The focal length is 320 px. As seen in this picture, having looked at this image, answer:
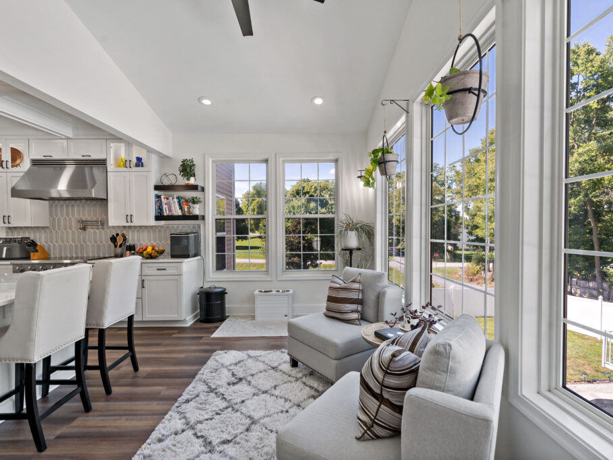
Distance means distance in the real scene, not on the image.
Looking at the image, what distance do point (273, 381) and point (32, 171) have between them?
13.2ft

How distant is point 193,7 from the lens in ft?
9.69

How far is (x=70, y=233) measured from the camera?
467 centimetres

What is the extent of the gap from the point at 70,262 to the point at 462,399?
4708mm

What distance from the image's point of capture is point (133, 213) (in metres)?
4.49

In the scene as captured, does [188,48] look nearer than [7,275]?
No

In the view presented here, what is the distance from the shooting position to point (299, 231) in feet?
16.3

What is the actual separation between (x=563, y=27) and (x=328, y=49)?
98.1 inches

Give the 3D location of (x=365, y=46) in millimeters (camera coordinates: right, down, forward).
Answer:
(609, -1877, 3256)

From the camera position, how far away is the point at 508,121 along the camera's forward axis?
54.1 inches

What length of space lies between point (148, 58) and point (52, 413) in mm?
3386

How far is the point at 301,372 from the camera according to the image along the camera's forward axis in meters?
2.87

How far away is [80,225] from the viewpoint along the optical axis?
15.2ft

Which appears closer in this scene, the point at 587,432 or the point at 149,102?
the point at 587,432

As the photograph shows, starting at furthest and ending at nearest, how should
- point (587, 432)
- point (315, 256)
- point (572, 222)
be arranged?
point (315, 256), point (572, 222), point (587, 432)

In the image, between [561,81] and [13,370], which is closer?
[561,81]

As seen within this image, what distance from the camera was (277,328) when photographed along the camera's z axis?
13.7ft

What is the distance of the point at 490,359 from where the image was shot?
1.30 m

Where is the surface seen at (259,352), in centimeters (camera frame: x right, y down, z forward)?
(-49, 127, 334)

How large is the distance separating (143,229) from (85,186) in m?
0.90

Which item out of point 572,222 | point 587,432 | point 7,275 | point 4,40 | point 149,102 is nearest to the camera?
point 587,432

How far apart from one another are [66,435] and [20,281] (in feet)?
3.43

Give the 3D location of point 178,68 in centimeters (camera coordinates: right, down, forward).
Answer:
(-145, -184, 368)
